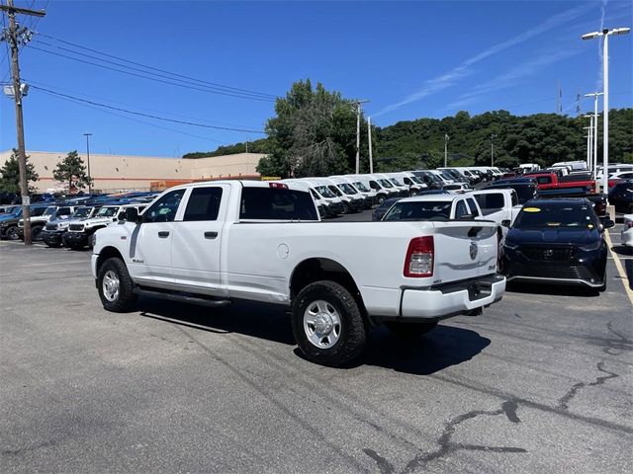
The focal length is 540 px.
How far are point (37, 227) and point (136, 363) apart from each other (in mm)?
25283

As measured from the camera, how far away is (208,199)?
723 centimetres

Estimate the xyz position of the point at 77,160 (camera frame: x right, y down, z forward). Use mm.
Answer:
(-34321, -11014, 78062)

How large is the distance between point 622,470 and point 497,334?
3.54 m

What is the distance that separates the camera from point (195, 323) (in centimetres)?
775

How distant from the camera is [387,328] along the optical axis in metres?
7.32

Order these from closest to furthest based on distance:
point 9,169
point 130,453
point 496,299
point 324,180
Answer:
point 130,453 < point 496,299 < point 324,180 < point 9,169

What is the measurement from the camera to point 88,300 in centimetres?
967

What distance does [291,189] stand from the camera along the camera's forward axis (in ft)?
25.3

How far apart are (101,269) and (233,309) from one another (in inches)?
87.4

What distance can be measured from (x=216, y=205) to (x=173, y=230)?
82cm

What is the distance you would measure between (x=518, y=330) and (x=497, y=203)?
30.9ft

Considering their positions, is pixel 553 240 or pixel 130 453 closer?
pixel 130 453

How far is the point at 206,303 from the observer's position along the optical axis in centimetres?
680

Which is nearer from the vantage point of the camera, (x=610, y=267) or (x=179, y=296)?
(x=179, y=296)

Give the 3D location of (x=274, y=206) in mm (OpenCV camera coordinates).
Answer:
(-567, -407, 7324)

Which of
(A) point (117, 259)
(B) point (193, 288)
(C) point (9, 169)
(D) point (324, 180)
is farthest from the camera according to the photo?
(C) point (9, 169)

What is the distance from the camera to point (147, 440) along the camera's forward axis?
3947 mm

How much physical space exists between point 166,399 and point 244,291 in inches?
75.1

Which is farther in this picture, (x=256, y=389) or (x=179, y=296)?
(x=179, y=296)

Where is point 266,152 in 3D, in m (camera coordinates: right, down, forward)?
(-6.18, -10.47, 67.25)

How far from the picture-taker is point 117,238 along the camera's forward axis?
8477mm

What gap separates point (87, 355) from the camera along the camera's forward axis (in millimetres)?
6152
